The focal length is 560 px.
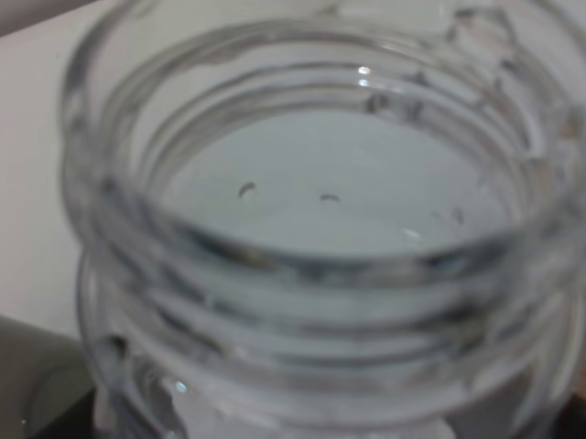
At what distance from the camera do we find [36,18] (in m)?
0.286

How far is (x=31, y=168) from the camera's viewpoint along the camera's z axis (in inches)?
10.24

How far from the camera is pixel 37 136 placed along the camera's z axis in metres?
0.265

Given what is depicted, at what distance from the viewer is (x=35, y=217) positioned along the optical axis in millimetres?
252

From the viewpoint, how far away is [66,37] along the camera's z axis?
28.0 centimetres

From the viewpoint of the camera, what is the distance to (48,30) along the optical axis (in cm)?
28.3

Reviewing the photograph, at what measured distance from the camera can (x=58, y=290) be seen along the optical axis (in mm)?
241
